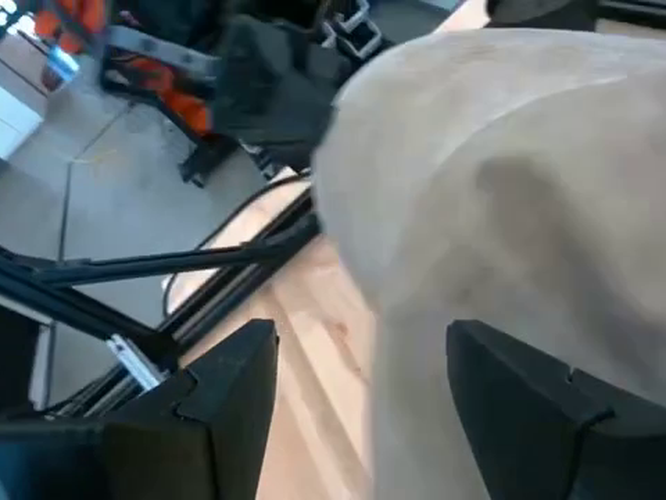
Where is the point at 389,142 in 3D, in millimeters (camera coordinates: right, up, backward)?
(21, 40, -169)

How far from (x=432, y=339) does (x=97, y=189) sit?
4.075 metres

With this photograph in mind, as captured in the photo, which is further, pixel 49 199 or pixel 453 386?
pixel 49 199

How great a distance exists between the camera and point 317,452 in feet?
1.528

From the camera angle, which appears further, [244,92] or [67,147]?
[67,147]

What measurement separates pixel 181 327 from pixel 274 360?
0.623 metres

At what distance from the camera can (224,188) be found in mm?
2471

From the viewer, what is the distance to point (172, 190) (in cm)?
281.5

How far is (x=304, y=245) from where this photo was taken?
2.127 ft

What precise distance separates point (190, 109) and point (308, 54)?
2.528 m

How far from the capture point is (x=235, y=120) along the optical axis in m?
0.242

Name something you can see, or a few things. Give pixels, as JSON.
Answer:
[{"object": "crown", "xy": [566, 181]}]

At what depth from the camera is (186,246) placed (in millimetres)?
2347

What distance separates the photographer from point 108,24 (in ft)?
0.692

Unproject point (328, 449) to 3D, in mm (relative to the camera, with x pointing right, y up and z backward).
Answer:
(-6, -206, -461)

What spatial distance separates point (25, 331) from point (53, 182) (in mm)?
1989

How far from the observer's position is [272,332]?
0.310 ft

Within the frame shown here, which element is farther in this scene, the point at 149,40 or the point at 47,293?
the point at 47,293
